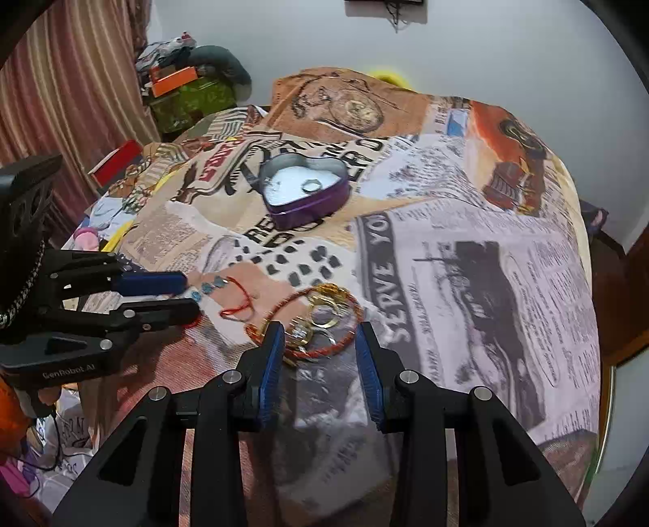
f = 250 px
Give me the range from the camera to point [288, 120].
~49.1 cm
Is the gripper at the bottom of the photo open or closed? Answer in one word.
Open
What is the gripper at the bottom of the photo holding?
It isn't holding anything.
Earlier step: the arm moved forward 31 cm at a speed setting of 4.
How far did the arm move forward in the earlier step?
31 cm
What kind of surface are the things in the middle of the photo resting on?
They are resting on a surface covered with fabric printed with newspaper-style text and pictures.
